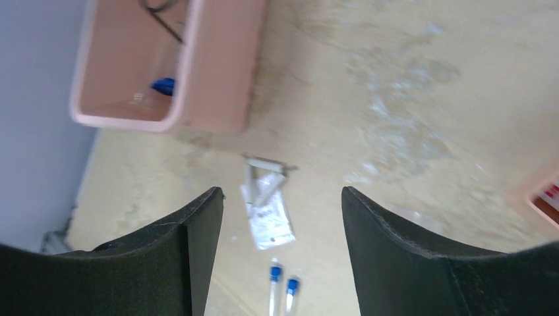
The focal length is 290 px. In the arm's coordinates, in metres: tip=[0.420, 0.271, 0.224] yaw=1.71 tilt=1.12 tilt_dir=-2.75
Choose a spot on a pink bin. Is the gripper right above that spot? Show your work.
Pink bin: pixel (130, 54)
Going straight down, the gripper lands at: (367, 200)
Offset right in the image ~ -0.319 m
Offset up in the image ~ 0.222 m
Image right, in the arm's axes = (cos(yaw), sin(yaw)) = (cos(1.71), sin(1.71)) = (-0.139, 0.990)
Image up, in the arm's axes = (-sin(yaw), cos(yaw)) = (-0.990, -0.139)
Move = offset right * image right + offset up * image up = -0.319 * (-0.139, 0.990) + 0.222 * (-0.990, -0.139) = (-0.175, -0.347) m
Goal = tip + move = (0.420, 0.271) + (-0.175, -0.347) = (0.245, -0.076) m
Length of the move = sqrt((-0.175)**2 + (-0.347)**2) = 0.389 m
Lined up (within 0.02 m)? 0.389 >= 0.02, so no
